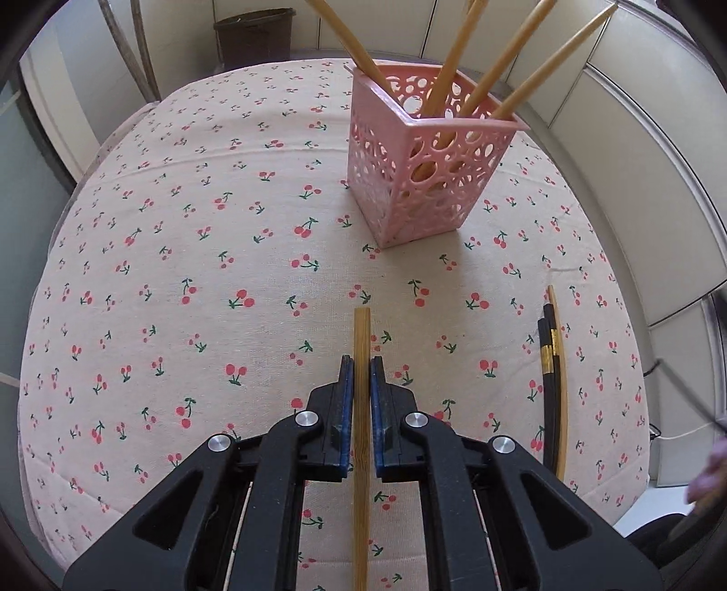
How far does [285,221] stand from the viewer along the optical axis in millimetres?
185

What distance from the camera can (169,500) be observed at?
0.128ft

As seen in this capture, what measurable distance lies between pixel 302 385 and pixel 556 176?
14.02 inches

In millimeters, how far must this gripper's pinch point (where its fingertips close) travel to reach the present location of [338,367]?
24

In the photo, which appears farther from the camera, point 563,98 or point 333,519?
point 563,98

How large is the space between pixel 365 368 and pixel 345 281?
0.218 ft

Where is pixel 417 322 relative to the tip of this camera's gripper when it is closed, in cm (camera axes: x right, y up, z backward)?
(3.3, 1.9, -3.6)

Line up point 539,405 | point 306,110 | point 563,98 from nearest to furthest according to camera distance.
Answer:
point 539,405 → point 306,110 → point 563,98

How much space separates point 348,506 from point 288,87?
1.306 ft

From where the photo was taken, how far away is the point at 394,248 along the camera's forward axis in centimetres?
18.6

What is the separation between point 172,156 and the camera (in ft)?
0.68

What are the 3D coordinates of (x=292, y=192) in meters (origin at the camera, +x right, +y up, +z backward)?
(-0.054, 0.079, -0.197)

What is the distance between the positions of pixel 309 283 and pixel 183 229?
0.363 feet

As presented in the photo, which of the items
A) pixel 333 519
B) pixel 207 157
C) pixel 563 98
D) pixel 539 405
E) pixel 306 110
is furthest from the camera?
pixel 563 98

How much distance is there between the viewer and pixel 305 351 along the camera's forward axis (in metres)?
0.15

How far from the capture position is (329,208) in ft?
0.64

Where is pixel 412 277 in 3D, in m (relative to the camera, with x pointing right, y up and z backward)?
(0.032, 0.013, -0.178)

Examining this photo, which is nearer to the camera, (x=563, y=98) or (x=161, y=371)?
(x=161, y=371)

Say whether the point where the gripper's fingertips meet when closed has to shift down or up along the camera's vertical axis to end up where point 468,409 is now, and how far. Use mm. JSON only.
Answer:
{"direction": "down", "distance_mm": 31}

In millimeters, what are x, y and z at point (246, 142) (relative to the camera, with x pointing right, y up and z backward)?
(-110, 145, -218)

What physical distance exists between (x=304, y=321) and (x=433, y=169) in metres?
0.11

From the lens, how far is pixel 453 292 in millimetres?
177

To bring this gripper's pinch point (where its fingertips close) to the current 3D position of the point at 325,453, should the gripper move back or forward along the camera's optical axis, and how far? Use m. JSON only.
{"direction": "back", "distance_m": 0.066}

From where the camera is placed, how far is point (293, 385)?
14.3cm

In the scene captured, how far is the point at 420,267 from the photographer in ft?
0.60

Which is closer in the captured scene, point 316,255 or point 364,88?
point 364,88

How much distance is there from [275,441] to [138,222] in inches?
8.77
